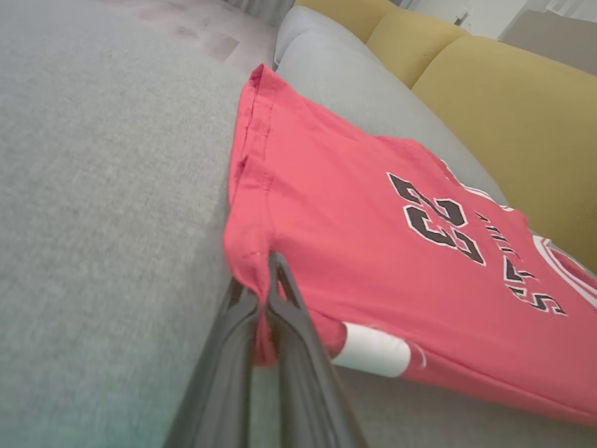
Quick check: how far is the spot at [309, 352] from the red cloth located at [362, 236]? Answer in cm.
13.1 cm
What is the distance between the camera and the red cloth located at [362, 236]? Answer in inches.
7.5 in
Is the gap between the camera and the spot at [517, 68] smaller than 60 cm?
no
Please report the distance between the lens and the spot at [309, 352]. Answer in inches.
2.6 in
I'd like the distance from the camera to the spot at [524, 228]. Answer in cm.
38.6 cm
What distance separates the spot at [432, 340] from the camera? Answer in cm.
14.5 cm
